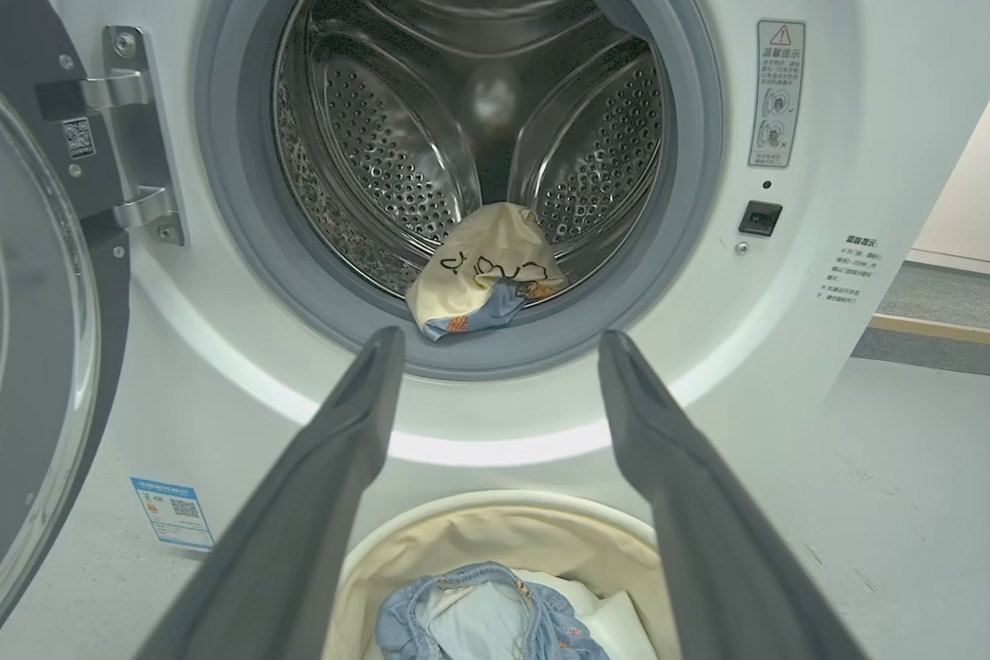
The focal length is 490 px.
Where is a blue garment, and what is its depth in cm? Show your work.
Position in the image: (552, 636)
Endpoints: (379, 611), (572, 611)
Size in the image = 572 - 379 = 193 px
Physical size: about 15.8 cm
Distance from the camera = focal length * physical size / size in the image = 490 * 15.8 / 193 = 40.1 cm
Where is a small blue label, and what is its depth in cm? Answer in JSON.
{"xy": [171, 503], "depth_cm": 47.6}
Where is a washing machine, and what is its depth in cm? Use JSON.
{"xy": [206, 125], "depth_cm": 30.1}
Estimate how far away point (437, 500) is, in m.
0.42
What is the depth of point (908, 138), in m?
0.27
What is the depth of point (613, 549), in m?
0.43
